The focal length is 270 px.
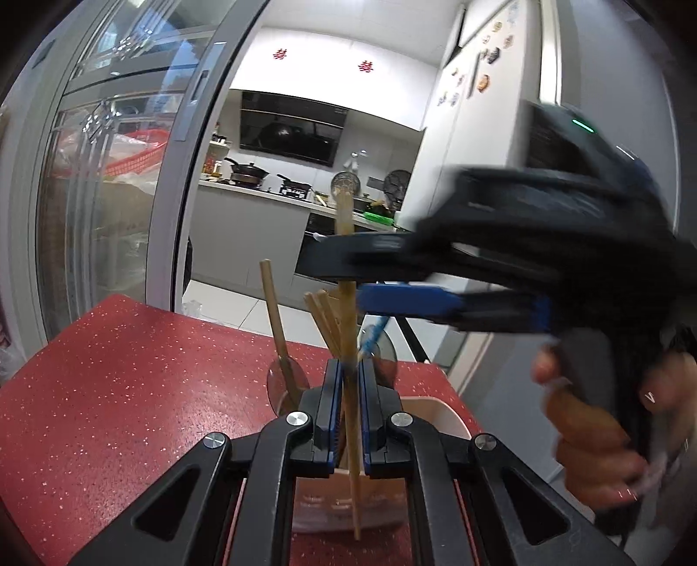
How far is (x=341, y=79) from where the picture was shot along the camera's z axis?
149.8 cm

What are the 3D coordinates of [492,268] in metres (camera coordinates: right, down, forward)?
(0.046, -0.009, 0.079)

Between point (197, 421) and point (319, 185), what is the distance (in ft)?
7.13

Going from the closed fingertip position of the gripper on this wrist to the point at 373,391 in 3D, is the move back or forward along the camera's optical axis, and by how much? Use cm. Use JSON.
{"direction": "back", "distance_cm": 3.5}

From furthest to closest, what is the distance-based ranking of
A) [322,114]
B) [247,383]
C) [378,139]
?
[378,139]
[322,114]
[247,383]

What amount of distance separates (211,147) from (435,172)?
195.9 cm

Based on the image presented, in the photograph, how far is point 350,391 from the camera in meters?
0.11

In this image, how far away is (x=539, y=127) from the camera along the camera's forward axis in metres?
0.09

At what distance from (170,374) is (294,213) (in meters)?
1.59

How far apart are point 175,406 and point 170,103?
53.3cm

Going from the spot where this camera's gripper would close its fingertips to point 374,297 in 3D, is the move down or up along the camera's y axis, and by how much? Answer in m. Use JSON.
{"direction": "up", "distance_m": 0.035}

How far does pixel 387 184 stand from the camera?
7.086 feet

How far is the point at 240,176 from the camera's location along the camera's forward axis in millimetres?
1774

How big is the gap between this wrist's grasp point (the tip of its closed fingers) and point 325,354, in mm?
382

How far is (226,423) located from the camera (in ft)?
0.90

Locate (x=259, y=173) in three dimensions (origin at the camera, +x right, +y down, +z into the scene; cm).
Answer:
(-70.5, -95.1, 182.3)

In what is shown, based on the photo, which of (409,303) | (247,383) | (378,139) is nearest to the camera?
(409,303)

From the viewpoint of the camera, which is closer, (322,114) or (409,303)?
(409,303)

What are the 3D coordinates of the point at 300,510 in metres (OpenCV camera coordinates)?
(-0.039, 0.163, 0.155)

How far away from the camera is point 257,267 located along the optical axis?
1849mm

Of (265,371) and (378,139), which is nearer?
(265,371)

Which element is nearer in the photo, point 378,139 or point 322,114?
point 322,114

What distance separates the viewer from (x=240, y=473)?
63mm

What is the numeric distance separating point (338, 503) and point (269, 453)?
143 millimetres

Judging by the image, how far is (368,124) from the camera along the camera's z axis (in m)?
1.93

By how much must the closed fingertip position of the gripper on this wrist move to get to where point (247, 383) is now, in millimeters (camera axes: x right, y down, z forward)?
(-150, 90, 225)

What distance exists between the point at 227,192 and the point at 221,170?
0.51 m
